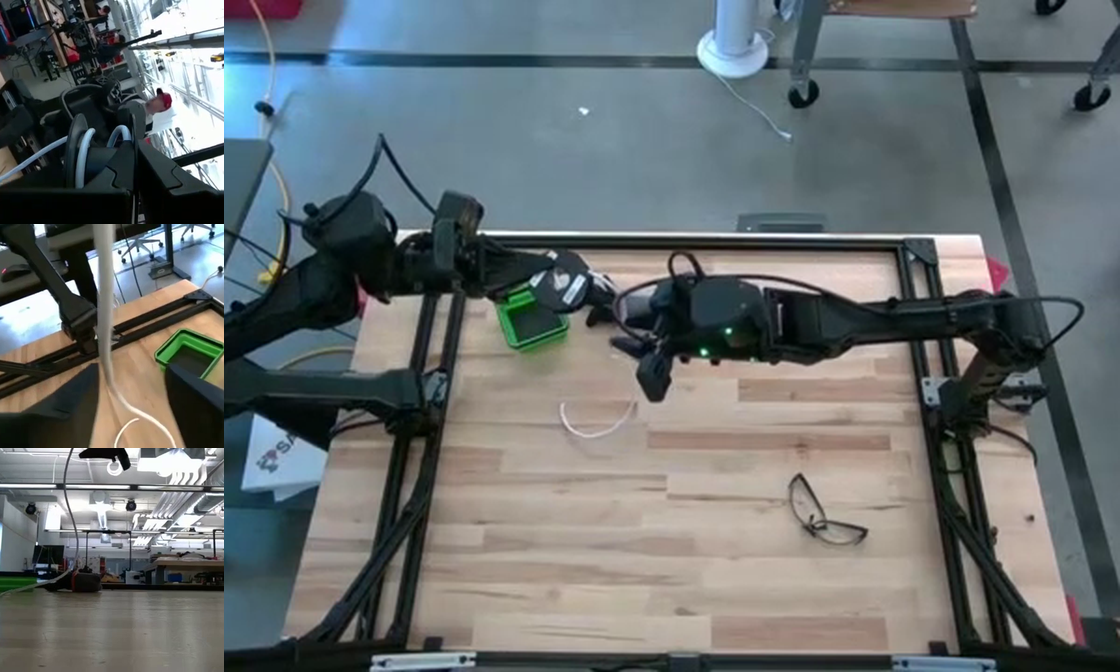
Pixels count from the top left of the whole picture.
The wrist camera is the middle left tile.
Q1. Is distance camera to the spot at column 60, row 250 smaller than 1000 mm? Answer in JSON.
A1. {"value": true}

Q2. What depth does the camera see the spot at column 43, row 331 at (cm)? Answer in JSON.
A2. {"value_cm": 204.9}

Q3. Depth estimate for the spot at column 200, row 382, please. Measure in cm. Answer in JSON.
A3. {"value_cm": 8.0}

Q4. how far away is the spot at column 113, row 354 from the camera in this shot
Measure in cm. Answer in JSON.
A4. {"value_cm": 53.3}

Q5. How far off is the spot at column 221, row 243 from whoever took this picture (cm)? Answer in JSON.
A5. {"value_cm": 253.4}

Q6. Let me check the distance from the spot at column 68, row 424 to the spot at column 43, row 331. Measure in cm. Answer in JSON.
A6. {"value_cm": 210.6}

